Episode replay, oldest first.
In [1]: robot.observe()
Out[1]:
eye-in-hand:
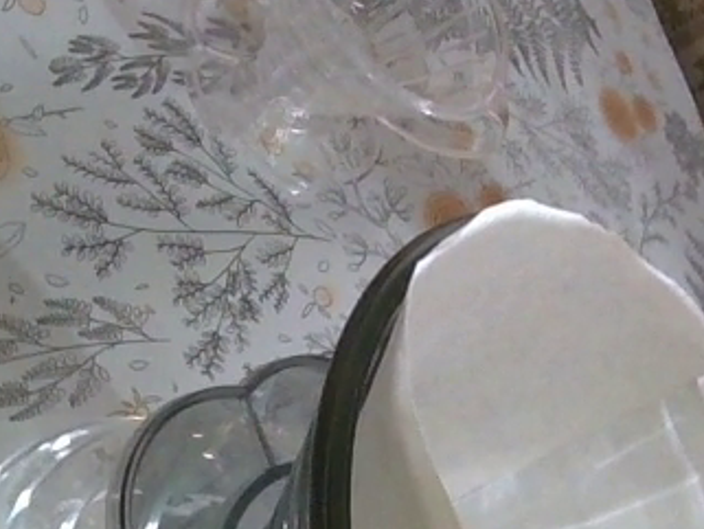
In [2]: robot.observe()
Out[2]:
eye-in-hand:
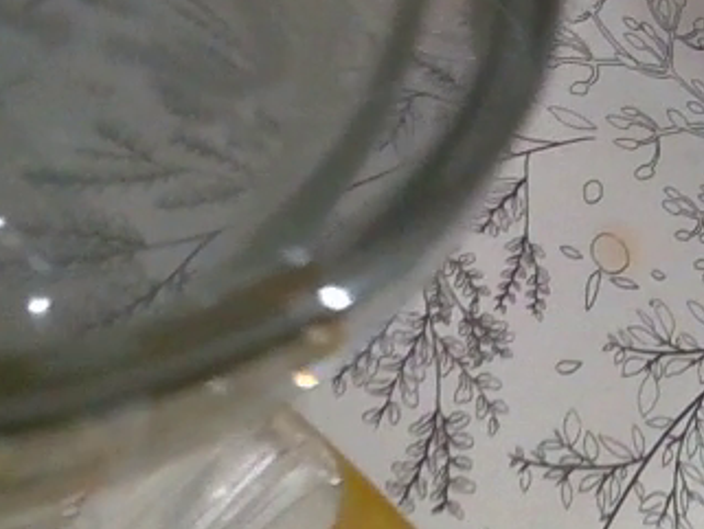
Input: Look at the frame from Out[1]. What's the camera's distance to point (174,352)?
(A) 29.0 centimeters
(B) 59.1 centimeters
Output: A
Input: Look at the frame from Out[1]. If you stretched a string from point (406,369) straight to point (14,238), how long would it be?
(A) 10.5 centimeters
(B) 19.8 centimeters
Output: B
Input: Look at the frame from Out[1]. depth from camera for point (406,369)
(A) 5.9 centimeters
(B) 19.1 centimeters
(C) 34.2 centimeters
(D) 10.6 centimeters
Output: D
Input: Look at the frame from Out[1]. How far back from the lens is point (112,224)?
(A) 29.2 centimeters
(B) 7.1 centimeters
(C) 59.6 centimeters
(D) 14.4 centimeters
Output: A
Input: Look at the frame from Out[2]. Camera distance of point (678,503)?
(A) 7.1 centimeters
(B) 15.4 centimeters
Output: B
